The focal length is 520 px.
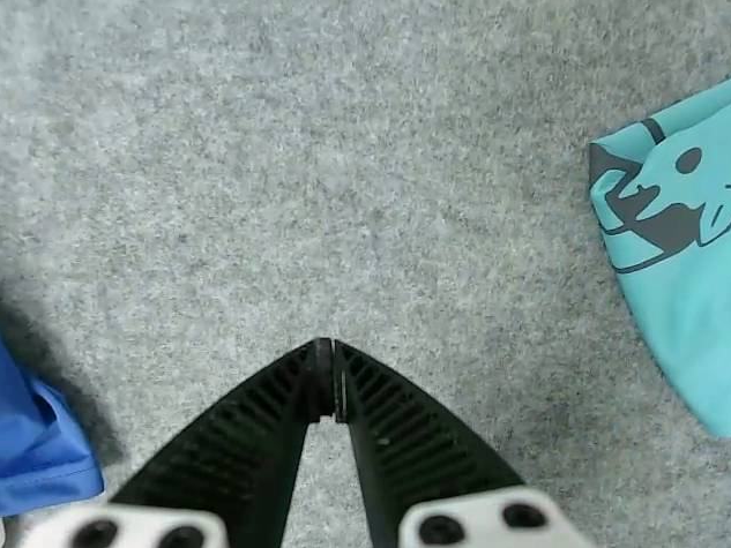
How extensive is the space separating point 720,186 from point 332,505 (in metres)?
0.22

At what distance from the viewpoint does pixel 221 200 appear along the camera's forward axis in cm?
22.7

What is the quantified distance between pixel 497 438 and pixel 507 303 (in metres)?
0.07

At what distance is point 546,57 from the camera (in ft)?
0.72

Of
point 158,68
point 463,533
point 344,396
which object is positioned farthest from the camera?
point 158,68

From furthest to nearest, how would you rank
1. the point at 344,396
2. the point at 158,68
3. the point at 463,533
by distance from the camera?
the point at 158,68
the point at 344,396
the point at 463,533

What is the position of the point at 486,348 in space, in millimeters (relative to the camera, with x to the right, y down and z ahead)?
(56, 35, 245)

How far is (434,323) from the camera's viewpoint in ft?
0.79

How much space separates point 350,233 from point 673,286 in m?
0.14

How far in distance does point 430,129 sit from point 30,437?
221 mm

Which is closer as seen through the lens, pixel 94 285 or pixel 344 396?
pixel 344 396

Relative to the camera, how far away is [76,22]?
8.19 inches

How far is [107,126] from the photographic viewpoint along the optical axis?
218 millimetres

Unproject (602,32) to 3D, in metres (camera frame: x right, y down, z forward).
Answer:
(0.097, -0.099, 0.218)

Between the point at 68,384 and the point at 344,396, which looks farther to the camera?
the point at 68,384

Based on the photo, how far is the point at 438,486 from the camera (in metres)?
0.08

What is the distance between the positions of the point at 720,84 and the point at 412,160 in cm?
13.0

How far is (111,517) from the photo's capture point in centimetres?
7.3

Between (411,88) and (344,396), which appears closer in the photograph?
(344,396)

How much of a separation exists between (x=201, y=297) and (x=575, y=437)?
0.19 metres

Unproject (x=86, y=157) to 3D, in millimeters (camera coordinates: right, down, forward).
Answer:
(-119, -49, 220)

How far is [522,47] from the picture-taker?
8.61 inches

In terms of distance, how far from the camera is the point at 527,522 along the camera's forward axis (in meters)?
0.08
